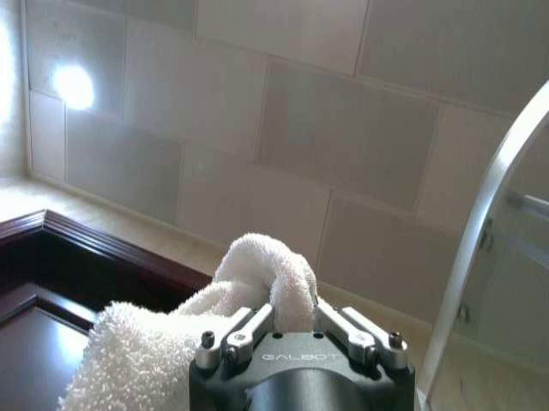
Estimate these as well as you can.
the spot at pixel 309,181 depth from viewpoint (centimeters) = 98.0
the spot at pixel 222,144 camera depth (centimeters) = 103.7
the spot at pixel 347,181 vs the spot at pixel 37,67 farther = spot at pixel 37,67
